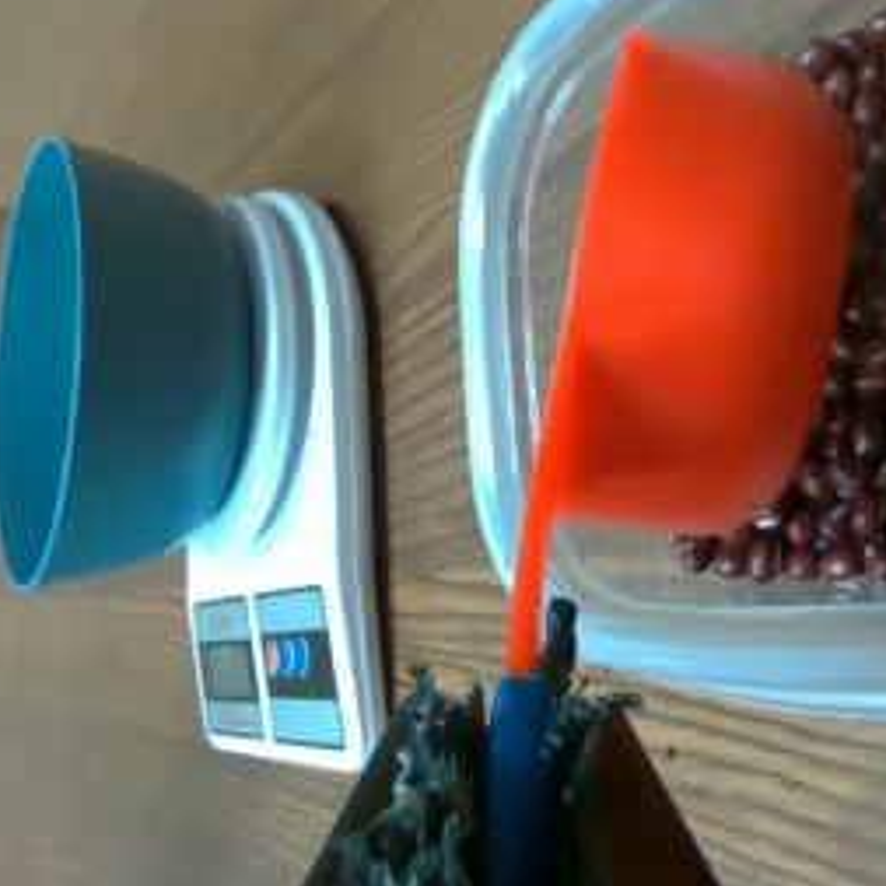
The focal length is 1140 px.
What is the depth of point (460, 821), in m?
0.07
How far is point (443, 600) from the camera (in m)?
0.36
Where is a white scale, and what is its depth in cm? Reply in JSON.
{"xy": [281, 576], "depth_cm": 41.7}
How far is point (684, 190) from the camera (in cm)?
13.4
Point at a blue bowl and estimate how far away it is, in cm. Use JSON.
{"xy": [124, 323], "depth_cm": 36.1}
